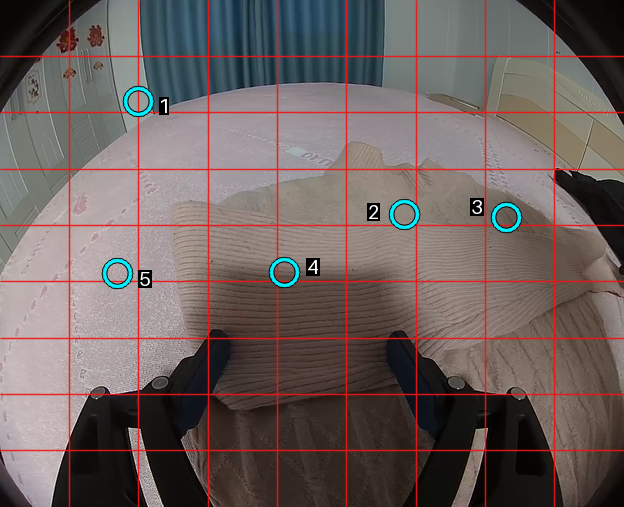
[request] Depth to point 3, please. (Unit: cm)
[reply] 19 cm
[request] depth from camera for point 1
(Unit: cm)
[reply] 128 cm
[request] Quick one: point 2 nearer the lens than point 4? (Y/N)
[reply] N
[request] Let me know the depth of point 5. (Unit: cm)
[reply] 16 cm
